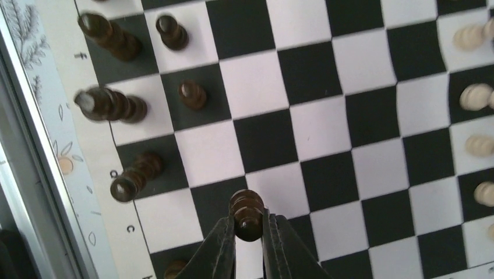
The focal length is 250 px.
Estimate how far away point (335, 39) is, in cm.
16.0
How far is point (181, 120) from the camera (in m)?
0.156
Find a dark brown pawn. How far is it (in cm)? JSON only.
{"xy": [191, 91], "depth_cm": 13.1}
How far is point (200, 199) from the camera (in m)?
0.163
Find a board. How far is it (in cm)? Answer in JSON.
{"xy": [331, 128], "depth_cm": 16.6}
